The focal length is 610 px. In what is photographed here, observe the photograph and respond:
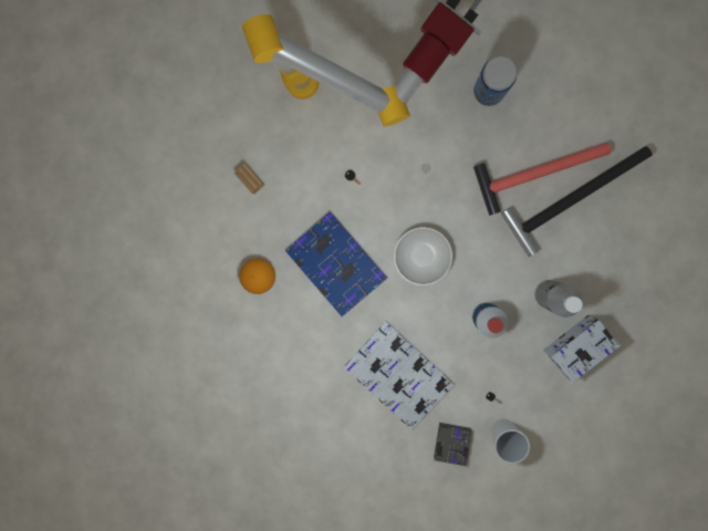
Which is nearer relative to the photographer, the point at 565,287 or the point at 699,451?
the point at 565,287

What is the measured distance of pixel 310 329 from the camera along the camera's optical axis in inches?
53.62

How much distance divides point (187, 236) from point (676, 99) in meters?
1.091

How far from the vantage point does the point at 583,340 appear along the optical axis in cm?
124.2

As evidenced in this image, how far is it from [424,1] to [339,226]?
20.20 inches

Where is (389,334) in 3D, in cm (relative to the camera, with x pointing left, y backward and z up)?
(-7.9, -133.1, -15.1)

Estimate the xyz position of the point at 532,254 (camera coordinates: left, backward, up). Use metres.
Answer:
(-0.378, -1.290, 0.022)

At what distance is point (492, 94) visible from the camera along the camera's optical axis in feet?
3.919

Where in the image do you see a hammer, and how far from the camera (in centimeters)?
(569, 200), 127.7 centimeters

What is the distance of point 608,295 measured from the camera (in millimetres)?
1307

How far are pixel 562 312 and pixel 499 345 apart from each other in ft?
0.658

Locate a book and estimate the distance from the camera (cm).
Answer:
[398,375], 133.4 cm

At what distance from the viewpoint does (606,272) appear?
51.35 inches

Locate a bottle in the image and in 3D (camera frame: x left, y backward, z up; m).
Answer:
(559, 298), at (-0.392, -1.163, -0.062)

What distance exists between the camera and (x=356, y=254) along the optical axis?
4.366ft

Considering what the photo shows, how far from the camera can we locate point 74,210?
1.390m

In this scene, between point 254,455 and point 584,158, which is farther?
point 254,455

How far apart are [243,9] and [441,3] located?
0.481 metres

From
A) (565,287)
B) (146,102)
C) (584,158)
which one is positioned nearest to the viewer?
(565,287)

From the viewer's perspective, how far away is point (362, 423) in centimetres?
136.5
